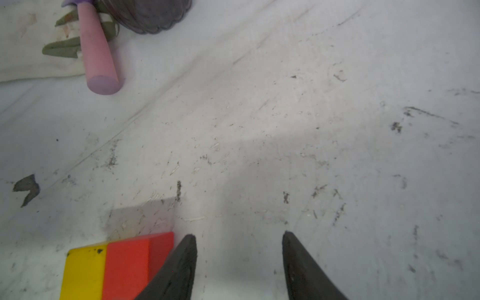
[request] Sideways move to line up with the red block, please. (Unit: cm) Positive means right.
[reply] -5.8
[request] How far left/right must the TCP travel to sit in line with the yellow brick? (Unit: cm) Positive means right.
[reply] -9.0
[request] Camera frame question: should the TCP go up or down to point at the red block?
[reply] down
